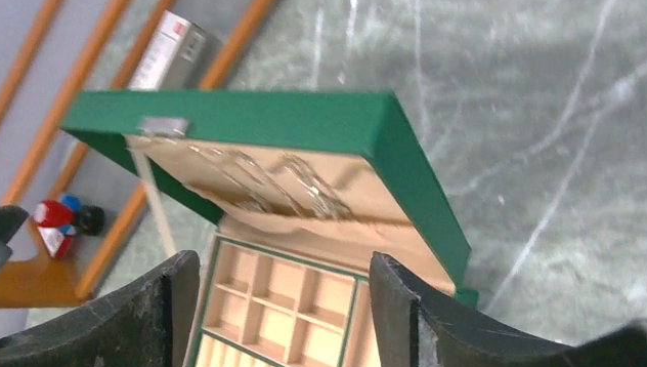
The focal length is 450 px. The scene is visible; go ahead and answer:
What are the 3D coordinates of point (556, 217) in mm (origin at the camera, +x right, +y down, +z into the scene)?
(167, 25, 326)

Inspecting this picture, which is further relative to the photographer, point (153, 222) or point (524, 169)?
point (153, 222)

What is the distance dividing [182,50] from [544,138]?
394 mm

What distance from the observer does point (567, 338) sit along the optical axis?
30.6cm

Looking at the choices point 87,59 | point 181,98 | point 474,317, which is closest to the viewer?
point 474,317

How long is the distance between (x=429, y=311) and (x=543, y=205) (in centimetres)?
28.2

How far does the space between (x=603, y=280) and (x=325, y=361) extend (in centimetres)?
20.6

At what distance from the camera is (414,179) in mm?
199

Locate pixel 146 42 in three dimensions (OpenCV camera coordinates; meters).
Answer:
(-0.240, -0.191, 0.599)

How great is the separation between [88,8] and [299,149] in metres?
0.411

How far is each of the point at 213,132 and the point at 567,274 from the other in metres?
0.262

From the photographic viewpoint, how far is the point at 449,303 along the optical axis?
95mm

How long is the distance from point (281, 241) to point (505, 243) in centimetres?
17.7

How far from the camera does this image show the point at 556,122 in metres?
0.341

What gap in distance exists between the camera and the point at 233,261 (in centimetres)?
41.3

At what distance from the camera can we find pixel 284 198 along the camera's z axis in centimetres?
31.1

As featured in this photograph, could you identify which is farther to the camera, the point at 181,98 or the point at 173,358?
the point at 181,98

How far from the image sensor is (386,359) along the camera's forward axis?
0.121 m

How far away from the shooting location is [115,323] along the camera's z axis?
0.083 m

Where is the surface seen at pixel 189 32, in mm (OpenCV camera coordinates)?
(-156, -175, 516)

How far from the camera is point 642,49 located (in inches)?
12.74

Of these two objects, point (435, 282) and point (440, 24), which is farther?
point (440, 24)

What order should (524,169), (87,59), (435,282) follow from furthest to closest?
1. (87,59)
2. (524,169)
3. (435,282)
